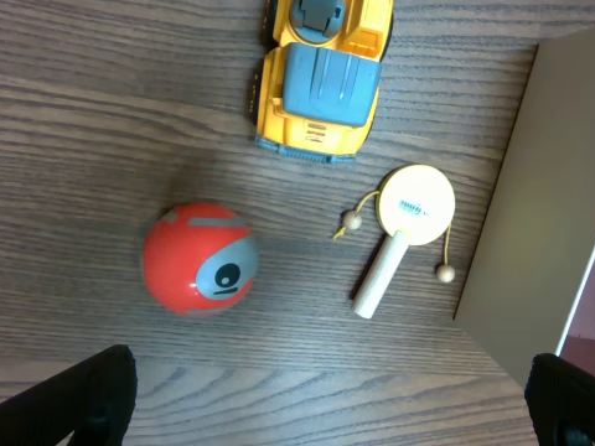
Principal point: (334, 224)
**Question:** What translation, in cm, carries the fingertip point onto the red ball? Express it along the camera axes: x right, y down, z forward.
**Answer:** (-6.0, -2.1, 9.0)

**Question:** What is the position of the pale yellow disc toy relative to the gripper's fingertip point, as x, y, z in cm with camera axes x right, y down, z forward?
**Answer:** (5.1, -4.7, 15.3)

